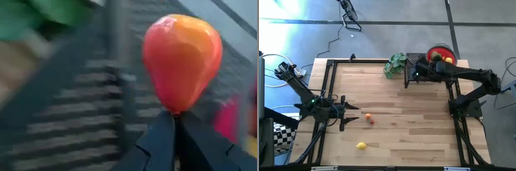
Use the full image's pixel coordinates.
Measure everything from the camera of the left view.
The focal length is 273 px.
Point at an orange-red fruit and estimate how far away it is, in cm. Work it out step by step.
Location: (182, 60)
Edges: (154, 88), (205, 21)
Apparent span = √((205 - 154)² + (88 - 21)²) = 84 px
True span ≈ 3.1 cm
Depth = focal length · true span / apparent span = 273 · 3.1 / 84 = 10.1 cm
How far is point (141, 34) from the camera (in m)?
0.246
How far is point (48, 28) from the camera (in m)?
0.269
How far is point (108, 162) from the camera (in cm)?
19.5
